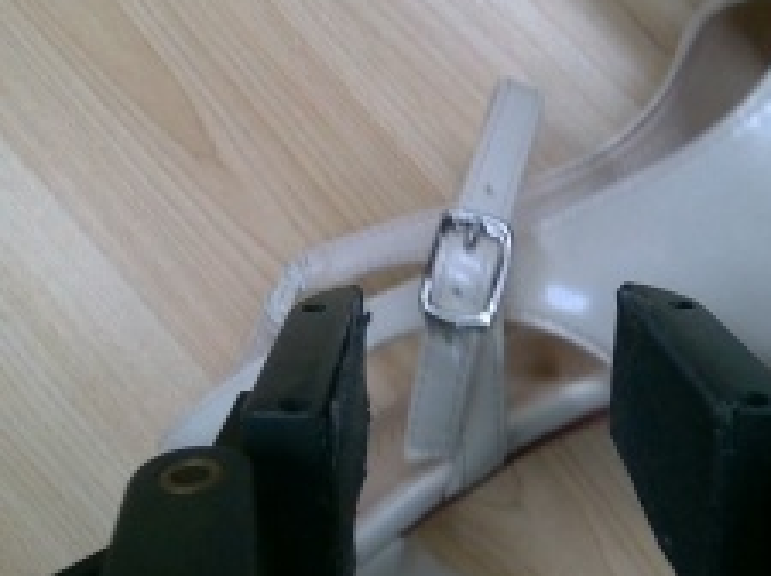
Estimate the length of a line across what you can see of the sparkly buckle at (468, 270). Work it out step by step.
Real size ≈ 1.3 cm
Edge pixels: (431, 261), (504, 279)
Apparent size = sqrt((504 - 431)^2 + (279 - 261)^2) = 75 px
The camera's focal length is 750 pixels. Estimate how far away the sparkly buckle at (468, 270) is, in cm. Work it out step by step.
Distance from the camera = focal length * real size / apparent size = 750 * 1.3 / 75 = 13.0 cm
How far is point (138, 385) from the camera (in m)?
0.19
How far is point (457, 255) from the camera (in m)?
0.13
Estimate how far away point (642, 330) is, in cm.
9.0
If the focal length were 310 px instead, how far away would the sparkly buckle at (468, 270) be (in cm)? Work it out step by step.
Distance from the camera = focal length * real size / apparent size = 310 * 1.3 / 75 = 5.4 cm
